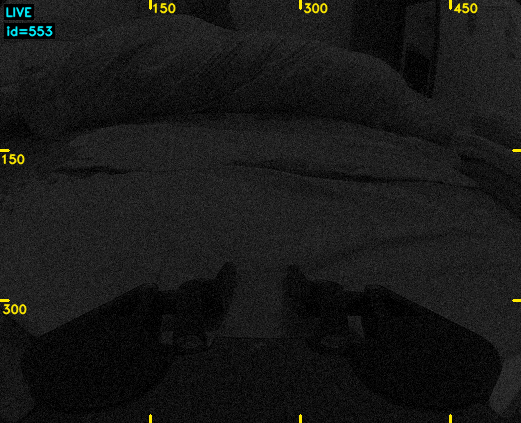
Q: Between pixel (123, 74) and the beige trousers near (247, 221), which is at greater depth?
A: Pixel (123, 74).
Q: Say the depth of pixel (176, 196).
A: 21.2 centimeters.
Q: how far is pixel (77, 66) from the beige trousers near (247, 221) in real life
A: 59.2 centimeters.
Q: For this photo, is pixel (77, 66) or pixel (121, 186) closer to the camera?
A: Pixel (121, 186).
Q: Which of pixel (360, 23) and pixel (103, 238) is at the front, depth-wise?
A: Pixel (103, 238).
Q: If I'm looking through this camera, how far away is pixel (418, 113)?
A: 79.0 centimeters.
